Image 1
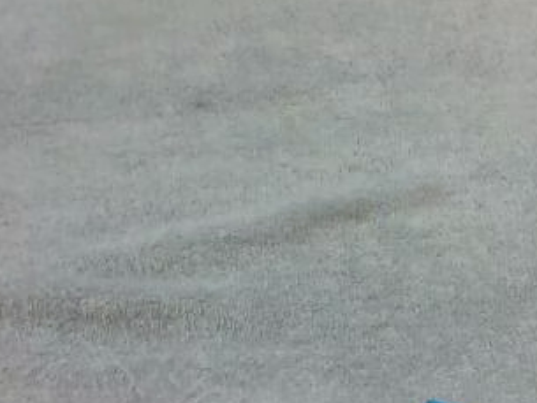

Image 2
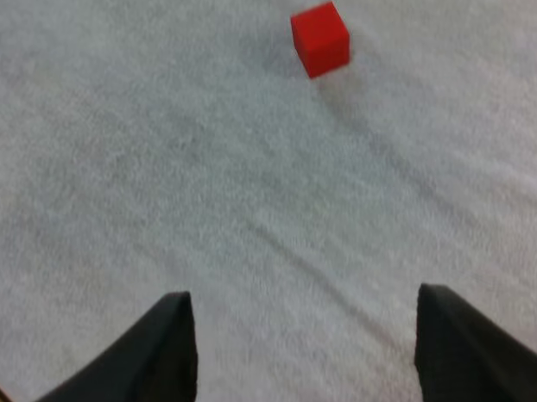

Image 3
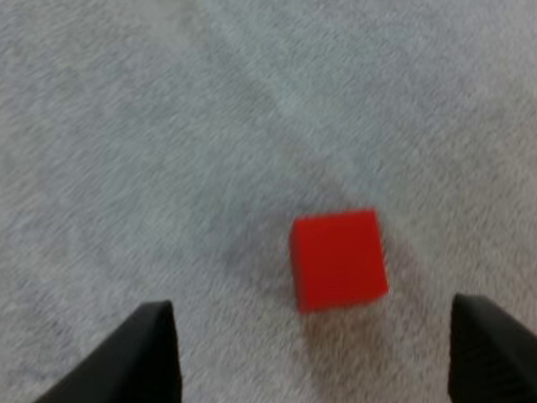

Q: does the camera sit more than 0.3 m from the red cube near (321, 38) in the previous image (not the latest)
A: yes
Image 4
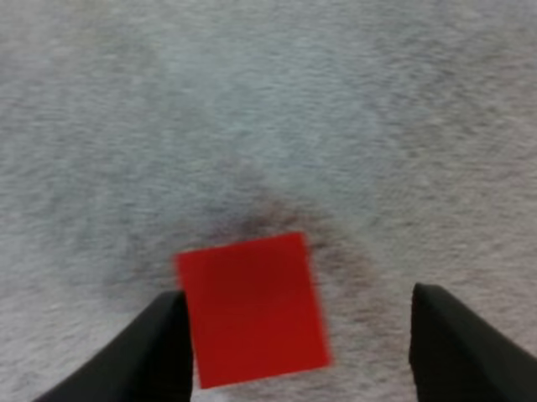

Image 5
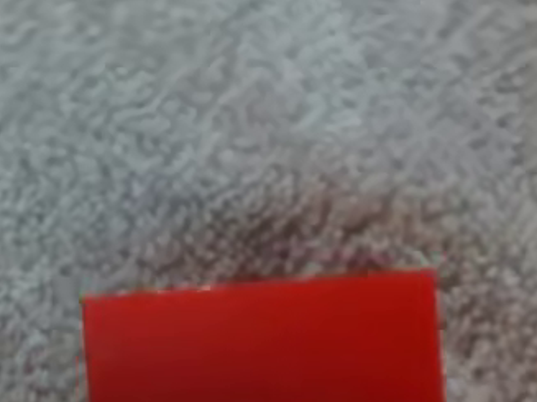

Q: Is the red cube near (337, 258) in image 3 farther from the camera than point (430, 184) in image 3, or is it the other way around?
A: point (430, 184) in image 3
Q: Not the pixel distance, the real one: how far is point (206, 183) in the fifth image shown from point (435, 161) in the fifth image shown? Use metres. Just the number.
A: 0.031
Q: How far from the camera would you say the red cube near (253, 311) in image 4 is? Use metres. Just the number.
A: 0.131
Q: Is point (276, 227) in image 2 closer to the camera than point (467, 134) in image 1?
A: yes
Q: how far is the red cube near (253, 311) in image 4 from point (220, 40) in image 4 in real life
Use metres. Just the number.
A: 0.092
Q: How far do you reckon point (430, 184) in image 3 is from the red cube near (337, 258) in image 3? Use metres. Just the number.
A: 0.080
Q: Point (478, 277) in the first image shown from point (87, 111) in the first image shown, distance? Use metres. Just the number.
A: 0.230
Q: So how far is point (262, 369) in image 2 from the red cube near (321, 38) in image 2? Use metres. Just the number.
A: 0.268
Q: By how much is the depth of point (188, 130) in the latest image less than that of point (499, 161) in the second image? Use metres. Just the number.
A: 0.289
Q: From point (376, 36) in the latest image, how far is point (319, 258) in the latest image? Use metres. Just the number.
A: 0.030
